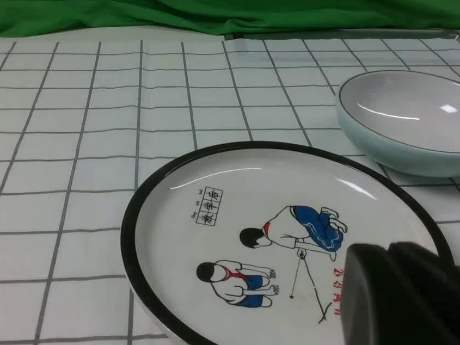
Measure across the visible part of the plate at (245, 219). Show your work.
Real span ≈ 18.6 cm
Opposite edges: (121, 243), (446, 243)
Span in the image = 446 - 121 = 325 px
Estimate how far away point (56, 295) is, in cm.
27.3
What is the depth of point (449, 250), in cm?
28.0
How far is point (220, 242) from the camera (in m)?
0.30
